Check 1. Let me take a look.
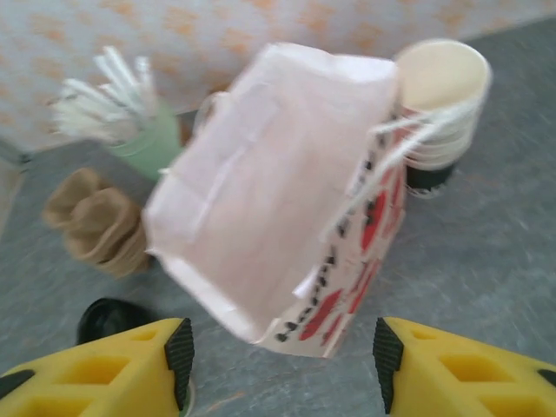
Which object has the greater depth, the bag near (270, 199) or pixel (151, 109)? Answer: pixel (151, 109)
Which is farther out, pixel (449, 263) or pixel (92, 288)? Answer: pixel (92, 288)
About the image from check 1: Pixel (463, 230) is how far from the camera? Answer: approximately 42.7 cm
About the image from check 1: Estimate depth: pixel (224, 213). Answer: approximately 31.2 cm
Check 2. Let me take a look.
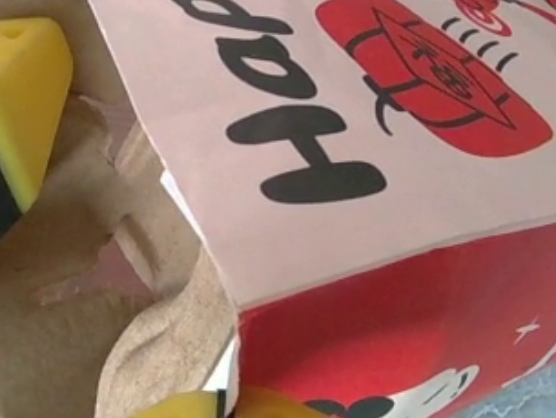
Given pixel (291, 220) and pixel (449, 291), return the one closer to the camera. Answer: pixel (291, 220)
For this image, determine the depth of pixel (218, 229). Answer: approximately 7.8 cm
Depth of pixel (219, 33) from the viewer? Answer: approximately 10.6 cm
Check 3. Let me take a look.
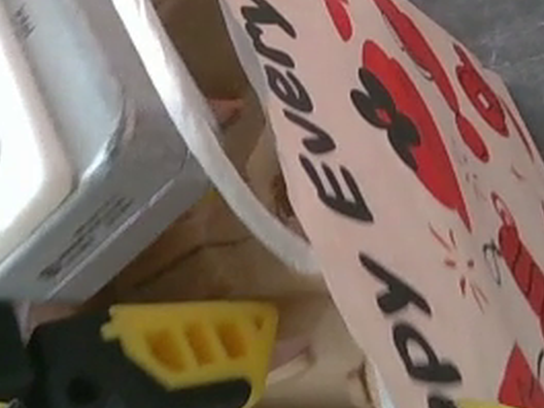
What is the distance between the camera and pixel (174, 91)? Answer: approximately 11.1 cm
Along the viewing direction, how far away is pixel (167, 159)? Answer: approximately 11.0 cm
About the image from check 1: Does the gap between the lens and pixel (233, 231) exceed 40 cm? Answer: no
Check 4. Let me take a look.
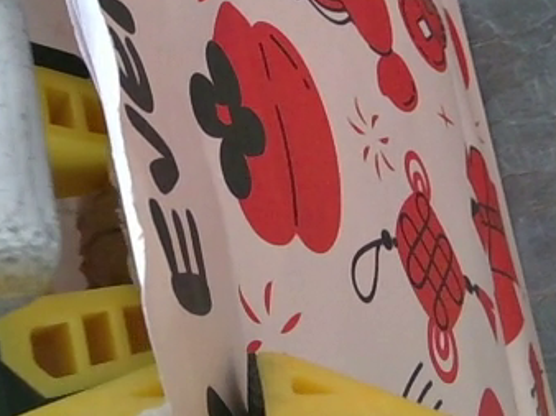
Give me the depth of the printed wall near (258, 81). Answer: approximately 12.5 cm
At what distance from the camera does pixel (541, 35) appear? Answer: approximately 28.8 cm
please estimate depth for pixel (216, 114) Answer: approximately 10.8 cm
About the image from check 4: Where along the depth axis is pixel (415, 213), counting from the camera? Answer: approximately 17.9 cm
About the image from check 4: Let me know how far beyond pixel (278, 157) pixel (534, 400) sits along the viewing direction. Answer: approximately 12.4 cm
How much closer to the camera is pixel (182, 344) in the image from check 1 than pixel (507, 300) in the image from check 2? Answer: 4.3 cm
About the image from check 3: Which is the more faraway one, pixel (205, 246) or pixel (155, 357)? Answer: pixel (205, 246)
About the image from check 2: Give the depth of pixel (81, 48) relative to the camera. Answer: approximately 15.7 cm
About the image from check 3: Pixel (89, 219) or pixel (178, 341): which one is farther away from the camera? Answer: pixel (178, 341)
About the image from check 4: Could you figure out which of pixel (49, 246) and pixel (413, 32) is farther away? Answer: pixel (413, 32)
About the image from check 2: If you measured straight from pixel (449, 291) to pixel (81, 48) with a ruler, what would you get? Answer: approximately 9.7 cm
